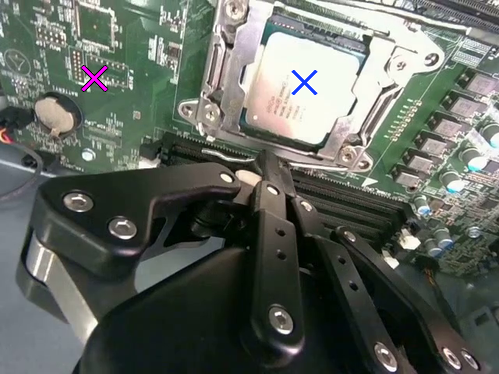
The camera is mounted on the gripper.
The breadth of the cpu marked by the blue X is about 4.5 cm.
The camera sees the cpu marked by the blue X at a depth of 13.0 cm.
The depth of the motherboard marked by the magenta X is 14.9 cm.
